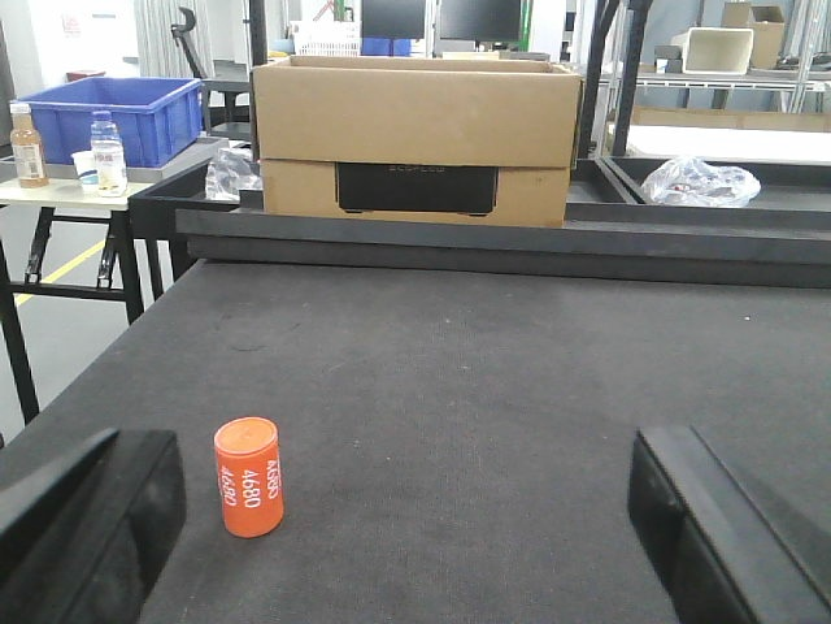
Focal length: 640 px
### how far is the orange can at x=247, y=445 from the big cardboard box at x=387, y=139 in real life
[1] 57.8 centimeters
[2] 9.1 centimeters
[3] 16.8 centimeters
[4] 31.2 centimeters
[1] 57.8 centimeters

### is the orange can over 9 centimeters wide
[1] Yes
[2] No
[2] No

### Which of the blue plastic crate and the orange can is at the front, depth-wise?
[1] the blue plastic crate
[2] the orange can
[2] the orange can

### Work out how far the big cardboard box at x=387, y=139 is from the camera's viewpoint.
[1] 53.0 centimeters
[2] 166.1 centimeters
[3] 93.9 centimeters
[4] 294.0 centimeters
[3] 93.9 centimeters

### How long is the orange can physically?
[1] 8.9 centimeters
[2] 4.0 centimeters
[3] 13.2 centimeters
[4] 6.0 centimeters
[1] 8.9 centimeters

